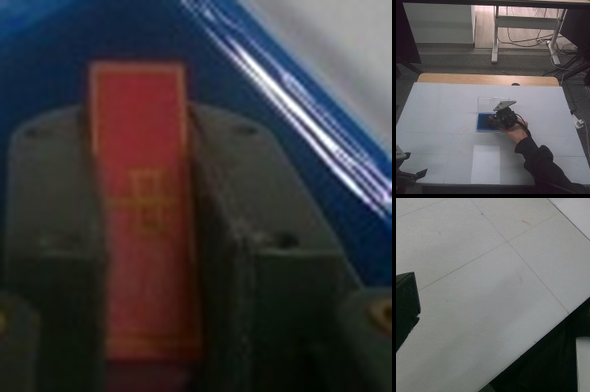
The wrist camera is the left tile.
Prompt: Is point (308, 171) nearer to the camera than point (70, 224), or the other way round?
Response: Point (70, 224).

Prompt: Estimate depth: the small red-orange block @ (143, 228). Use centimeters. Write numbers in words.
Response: Nine centimetres.

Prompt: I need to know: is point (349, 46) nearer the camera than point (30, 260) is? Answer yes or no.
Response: No.

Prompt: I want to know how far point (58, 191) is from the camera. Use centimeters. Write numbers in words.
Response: Nine centimetres.

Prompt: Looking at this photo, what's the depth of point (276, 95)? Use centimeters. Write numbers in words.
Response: Fifteen centimetres.

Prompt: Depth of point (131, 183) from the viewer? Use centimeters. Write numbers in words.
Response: Nine centimetres.

